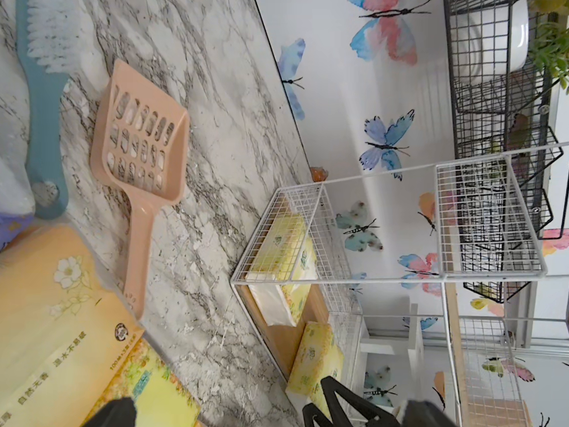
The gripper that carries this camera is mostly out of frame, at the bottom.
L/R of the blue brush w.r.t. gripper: Left
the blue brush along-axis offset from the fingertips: 0.200m
